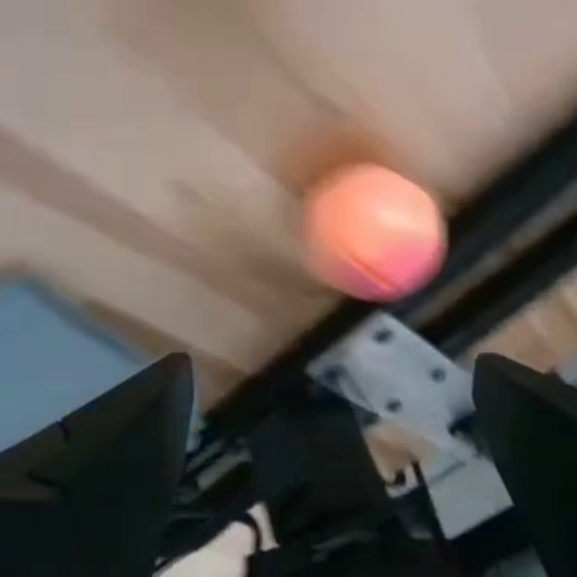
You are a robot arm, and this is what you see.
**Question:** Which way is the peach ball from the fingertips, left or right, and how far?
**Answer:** 1.6 centimetres right

